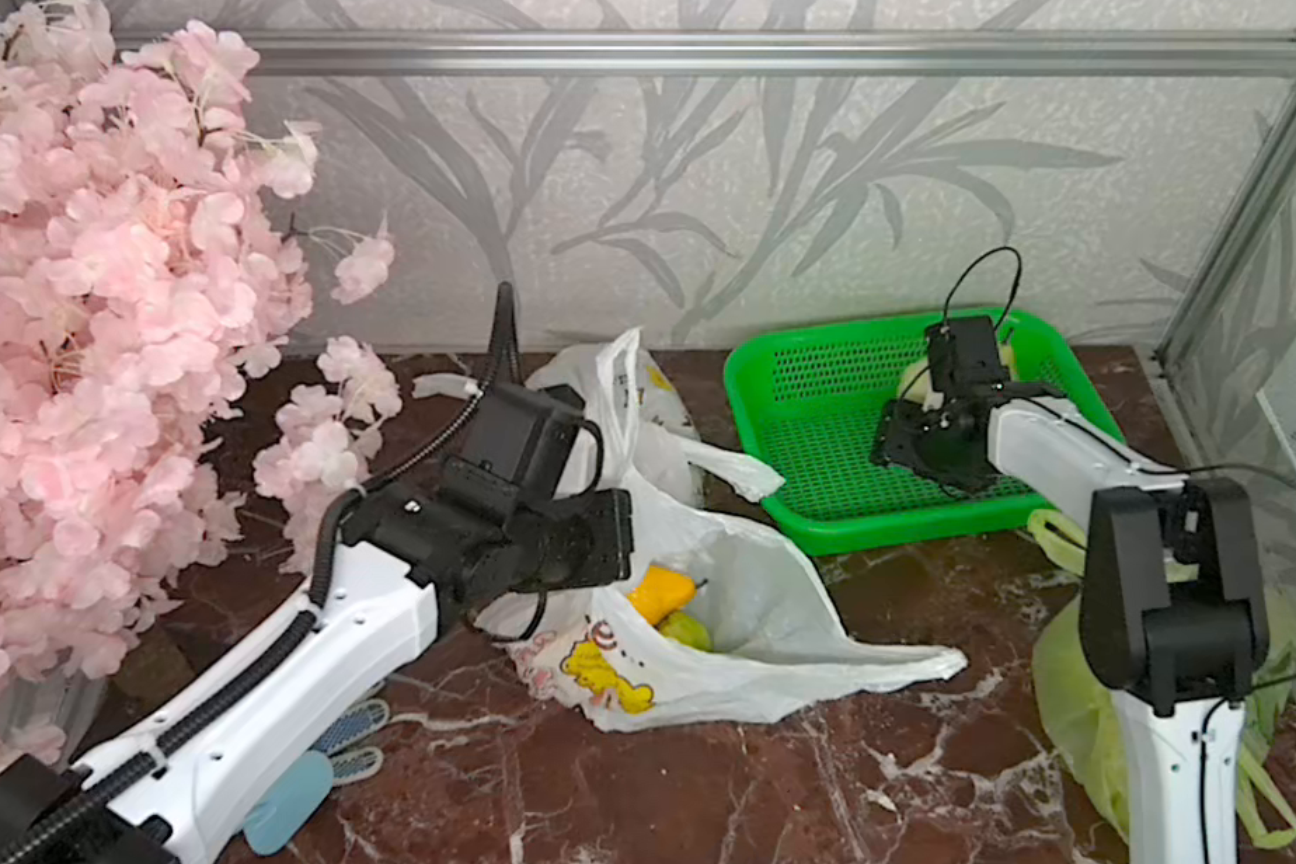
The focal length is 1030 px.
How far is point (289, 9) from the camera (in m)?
0.949
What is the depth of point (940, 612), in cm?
101.4
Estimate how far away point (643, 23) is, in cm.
96.7
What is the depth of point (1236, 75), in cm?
100.3
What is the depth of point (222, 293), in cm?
56.4
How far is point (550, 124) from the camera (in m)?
1.043
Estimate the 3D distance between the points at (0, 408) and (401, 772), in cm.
48.8
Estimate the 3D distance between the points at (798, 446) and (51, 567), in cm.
74.9
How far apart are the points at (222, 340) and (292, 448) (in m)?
0.098
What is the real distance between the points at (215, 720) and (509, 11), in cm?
71.9
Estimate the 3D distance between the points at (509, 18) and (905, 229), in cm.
48.2
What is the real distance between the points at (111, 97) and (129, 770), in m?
0.371
